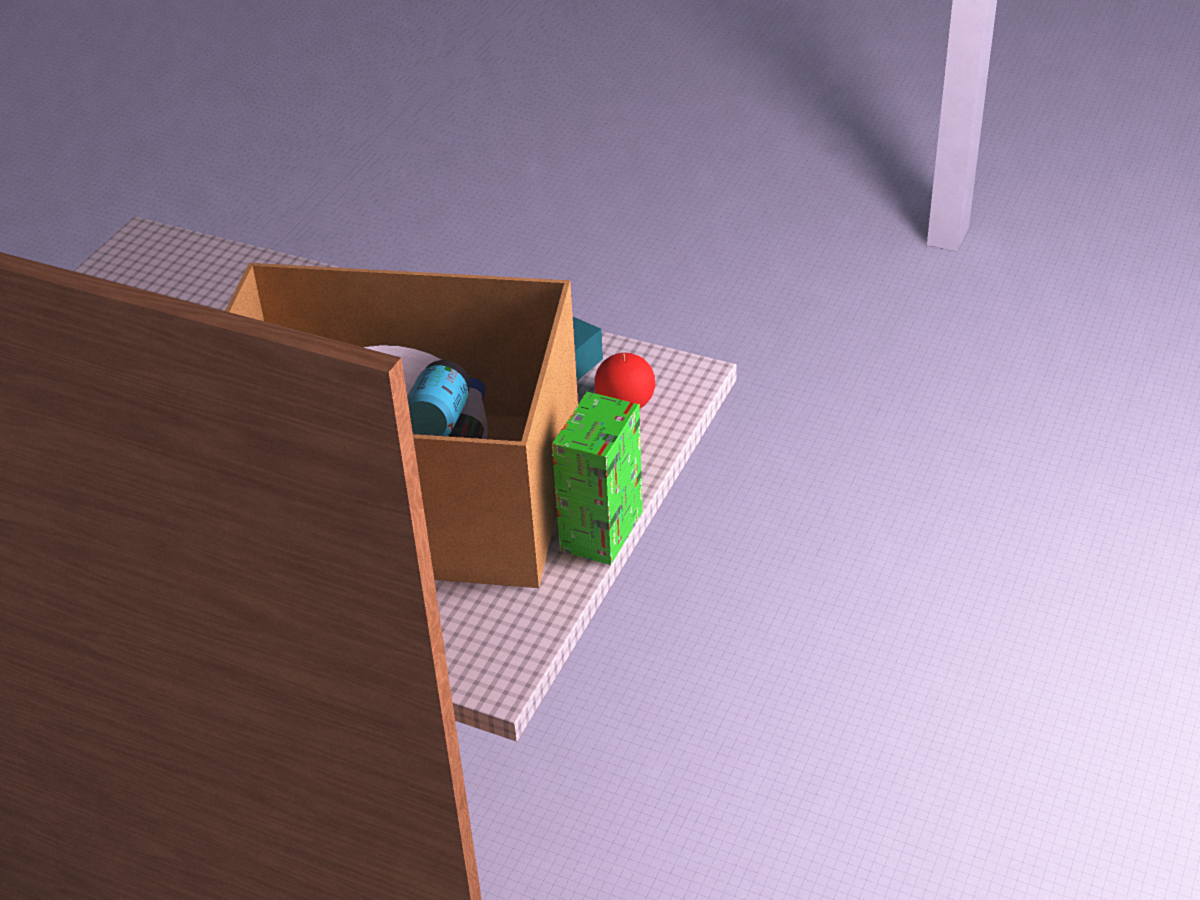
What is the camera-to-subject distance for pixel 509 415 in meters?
2.208

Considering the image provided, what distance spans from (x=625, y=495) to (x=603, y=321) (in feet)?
4.971

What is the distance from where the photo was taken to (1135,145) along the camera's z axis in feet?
12.743

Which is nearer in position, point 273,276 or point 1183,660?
point 273,276

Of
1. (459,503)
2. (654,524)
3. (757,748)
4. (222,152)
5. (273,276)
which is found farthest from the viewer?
(222,152)

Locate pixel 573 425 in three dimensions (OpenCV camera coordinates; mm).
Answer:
(-30, -28, 1934)

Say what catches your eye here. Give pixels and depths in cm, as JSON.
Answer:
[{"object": "jar", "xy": [438, 398], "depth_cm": 192.5}]

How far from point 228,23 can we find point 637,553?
224.5 cm

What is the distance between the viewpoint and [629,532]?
2.041 m

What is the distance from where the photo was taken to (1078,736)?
8.675 feet

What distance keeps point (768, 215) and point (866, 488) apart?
882mm

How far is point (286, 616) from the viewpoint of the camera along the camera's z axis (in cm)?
161.8

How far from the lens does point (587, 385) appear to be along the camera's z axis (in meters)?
2.254

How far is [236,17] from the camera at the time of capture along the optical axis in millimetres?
4515

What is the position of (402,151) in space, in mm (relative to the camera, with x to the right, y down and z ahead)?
(-458, -693, 3987)

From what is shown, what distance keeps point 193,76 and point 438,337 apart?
7.979 feet

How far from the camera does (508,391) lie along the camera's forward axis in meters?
2.181

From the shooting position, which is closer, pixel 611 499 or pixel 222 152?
pixel 611 499
